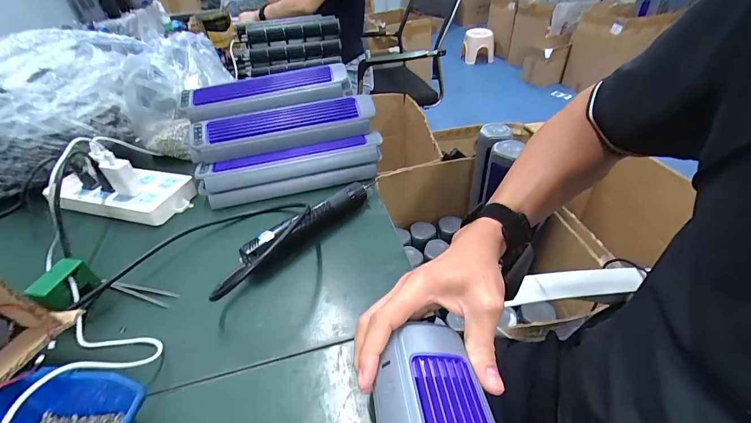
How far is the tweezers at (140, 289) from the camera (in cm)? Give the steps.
Edge pixels: (113, 284), (177, 298)
Actual span across the line of sight ≈ 8.0 cm
Span in the image = √((177 - 113)² + (298 - 284)²) = 66 px
Focal length ≈ 340 px
Distance from the camera = focal length × actual span / span in the image = 340 × 8.0 / 66 = 41.2 cm
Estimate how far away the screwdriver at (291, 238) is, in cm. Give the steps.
Edge pixels: (215, 287), (375, 183)
Actual span across the line of sight ≈ 25.9 cm
Span in the image = √((375 - 215)² + (287 - 183)²) = 191 px
Distance from the camera = focal length × actual span / span in the image = 340 × 25.9 / 191 = 46.1 cm
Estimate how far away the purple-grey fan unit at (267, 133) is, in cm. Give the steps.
Edge pixels: (184, 145), (375, 110)
Actual span across the line of sight ≈ 32.9 cm
Span in the image = √((375 - 184)² + (145 - 110)²) = 194 px
Distance from the camera = focal length × actual span / span in the image = 340 × 32.9 / 194 = 57.7 cm
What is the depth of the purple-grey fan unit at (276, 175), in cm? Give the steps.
Edge pixels: (199, 188), (381, 154)
Actual span across the line of sight ≈ 30.8 cm
Span in the image = √((381 - 199)² + (188 - 154)²) = 185 px
Distance from the camera = focal length × actual span / span in the image = 340 × 30.8 / 185 = 56.6 cm
